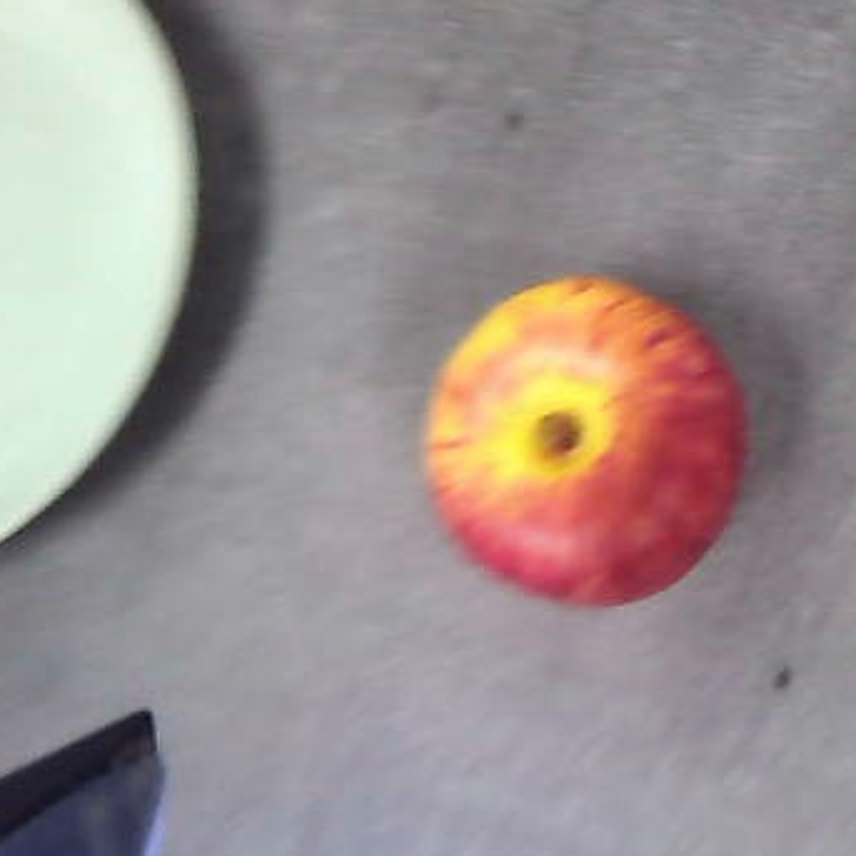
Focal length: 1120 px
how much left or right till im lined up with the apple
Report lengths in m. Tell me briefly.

Maybe 0.005 metres to the right.

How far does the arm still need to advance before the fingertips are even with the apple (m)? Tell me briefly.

0.108 metres more.

